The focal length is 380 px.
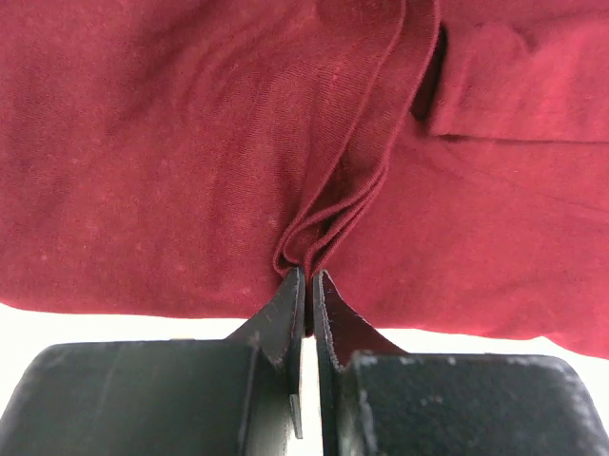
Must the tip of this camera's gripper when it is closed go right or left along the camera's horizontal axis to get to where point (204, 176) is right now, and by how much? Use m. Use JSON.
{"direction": "left", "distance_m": 0.042}

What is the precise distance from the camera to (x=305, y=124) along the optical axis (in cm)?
14.4

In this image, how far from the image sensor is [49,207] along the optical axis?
148 millimetres

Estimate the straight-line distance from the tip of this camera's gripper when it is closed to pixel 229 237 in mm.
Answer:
36

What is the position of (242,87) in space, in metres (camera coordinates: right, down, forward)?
(-0.027, -0.057, 0.144)

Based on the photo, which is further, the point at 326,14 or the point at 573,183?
the point at 573,183

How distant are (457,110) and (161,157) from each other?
0.403 ft

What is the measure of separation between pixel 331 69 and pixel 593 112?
129mm

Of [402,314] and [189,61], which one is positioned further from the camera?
[402,314]

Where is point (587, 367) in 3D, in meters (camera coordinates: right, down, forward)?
(0.167, 0.081, 0.225)

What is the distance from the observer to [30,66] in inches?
5.48

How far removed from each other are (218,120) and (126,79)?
38 millimetres

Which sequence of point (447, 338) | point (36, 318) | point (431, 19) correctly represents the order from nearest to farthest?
1. point (431, 19)
2. point (36, 318)
3. point (447, 338)

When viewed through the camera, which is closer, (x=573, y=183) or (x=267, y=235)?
(x=267, y=235)

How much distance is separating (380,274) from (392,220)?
0.025m

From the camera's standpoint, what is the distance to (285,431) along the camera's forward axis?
6.5 cm

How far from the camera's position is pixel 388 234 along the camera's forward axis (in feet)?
0.561

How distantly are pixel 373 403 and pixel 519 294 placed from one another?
0.188 m

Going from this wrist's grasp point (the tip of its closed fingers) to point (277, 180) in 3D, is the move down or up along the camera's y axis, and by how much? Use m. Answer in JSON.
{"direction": "up", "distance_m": 0.039}

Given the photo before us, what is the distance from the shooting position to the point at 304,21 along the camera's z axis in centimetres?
14.2

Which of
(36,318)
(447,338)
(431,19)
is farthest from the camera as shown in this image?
(447,338)

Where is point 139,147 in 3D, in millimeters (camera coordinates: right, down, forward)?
(-69, -35, 149)

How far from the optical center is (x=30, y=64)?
139 mm

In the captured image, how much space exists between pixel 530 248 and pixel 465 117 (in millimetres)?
81

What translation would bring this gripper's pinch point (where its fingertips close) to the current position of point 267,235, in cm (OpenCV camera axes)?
(-1.7, -1.7, 0.3)

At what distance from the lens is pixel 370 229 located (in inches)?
6.61

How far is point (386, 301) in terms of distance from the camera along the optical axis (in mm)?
174
